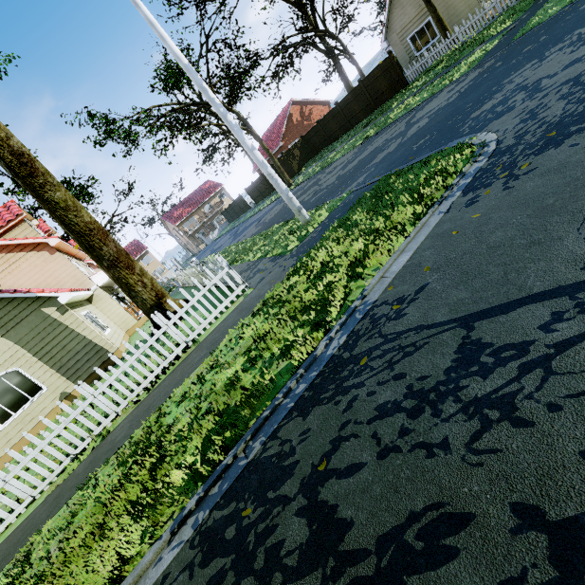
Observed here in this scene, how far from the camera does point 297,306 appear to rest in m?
4.63

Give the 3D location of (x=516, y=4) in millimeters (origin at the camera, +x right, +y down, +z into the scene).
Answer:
(10386, -13398, 14116)

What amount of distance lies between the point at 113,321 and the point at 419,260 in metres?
18.1

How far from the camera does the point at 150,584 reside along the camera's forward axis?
8.31ft

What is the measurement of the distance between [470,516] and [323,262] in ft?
14.5

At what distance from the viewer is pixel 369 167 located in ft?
31.8

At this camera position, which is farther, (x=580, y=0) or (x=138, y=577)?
(x=580, y=0)

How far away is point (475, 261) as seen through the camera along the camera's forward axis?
2866 mm

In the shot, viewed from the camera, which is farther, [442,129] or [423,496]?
[442,129]

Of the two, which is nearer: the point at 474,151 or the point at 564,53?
the point at 474,151

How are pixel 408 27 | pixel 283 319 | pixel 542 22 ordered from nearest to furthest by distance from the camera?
pixel 283 319
pixel 542 22
pixel 408 27

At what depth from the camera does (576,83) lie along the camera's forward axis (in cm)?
428

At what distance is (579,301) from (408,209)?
9.85ft

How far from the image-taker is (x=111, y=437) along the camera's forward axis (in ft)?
19.0

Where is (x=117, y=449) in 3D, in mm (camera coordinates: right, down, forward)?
(-2952, 2643, 5088)

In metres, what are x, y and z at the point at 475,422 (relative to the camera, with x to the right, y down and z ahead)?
(1.07, 0.76, 1.79)

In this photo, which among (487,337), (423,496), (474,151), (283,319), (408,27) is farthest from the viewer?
(408,27)

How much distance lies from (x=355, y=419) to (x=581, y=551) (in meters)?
1.36

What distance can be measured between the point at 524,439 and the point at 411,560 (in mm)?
831

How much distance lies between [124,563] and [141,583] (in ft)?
1.36

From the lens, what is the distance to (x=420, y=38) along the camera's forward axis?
23.8 m

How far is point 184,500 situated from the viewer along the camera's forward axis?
10.1 ft

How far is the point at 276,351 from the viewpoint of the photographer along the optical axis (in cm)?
414
